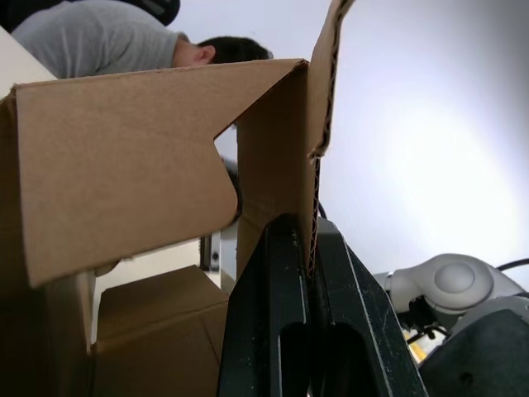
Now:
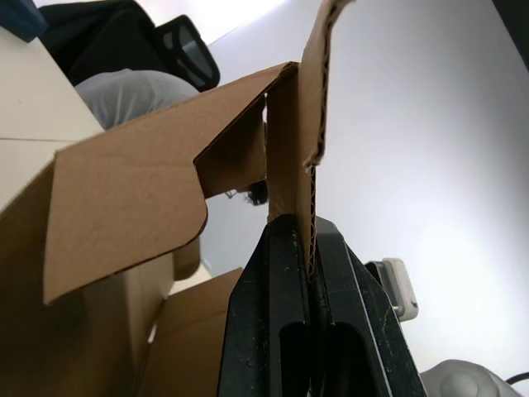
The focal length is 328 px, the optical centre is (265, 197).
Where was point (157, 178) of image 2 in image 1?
moved
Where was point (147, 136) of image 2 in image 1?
on the gripper
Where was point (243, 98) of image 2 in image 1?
moved
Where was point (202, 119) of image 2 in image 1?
moved
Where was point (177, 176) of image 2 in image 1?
moved
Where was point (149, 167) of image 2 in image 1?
moved
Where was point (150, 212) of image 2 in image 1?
moved
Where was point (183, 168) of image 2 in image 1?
moved
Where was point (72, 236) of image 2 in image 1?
on the gripper
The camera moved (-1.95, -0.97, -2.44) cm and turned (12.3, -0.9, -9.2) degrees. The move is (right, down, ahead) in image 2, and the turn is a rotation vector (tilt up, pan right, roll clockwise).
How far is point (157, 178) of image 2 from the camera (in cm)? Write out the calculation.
Same point in image 1: it moved, so can't triangulate
Estimated depth ≈ 6.9 cm
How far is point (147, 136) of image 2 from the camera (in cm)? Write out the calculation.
Same point in image 1: it moves with the camera, so can't triangulate
Estimated depth ≈ 7.5 cm
